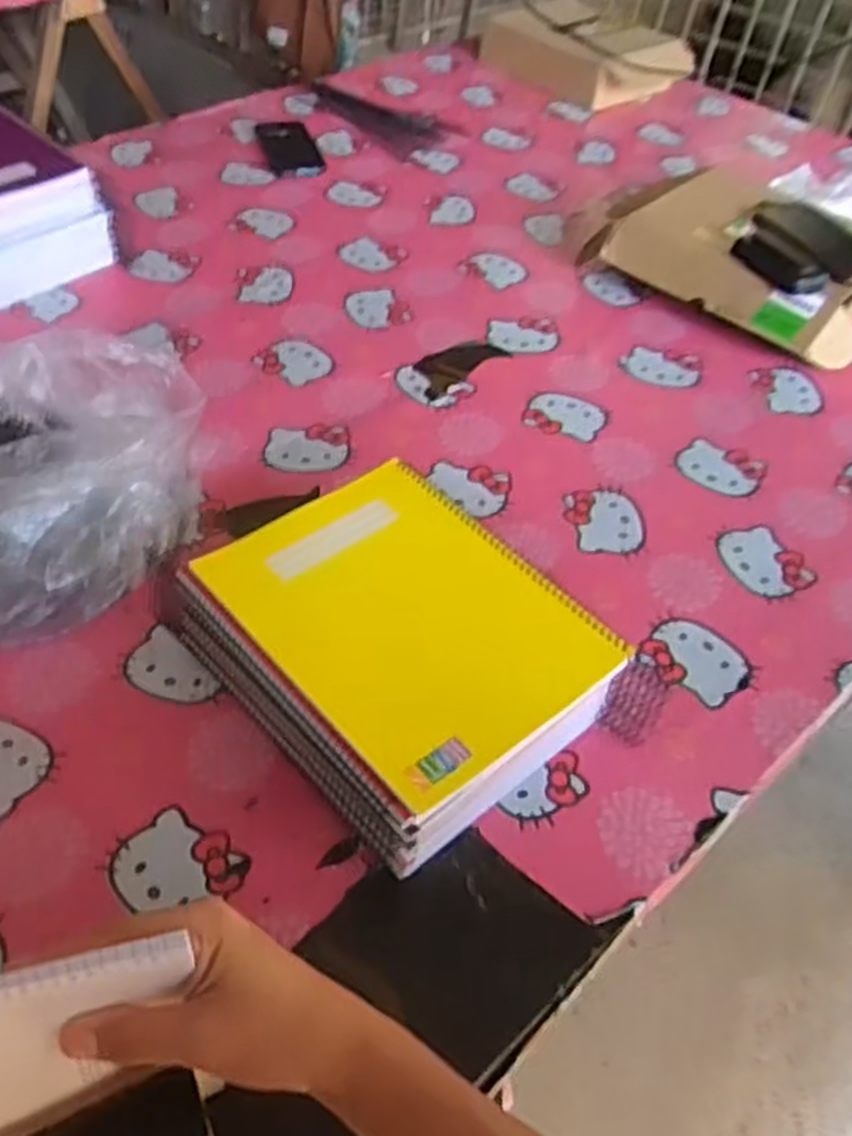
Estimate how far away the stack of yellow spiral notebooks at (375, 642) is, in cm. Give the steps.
Endpoints: (270, 522), (512, 793)
Actual size ≈ 26.4 cm
Size in the image = sqrt((512 - 270)^2 + (793 - 522)^2) = 363 px
Focal length ≈ 900 px
Depth = focal length * actual size / size in the image = 900 * 26.4 / 363 = 65.5 cm
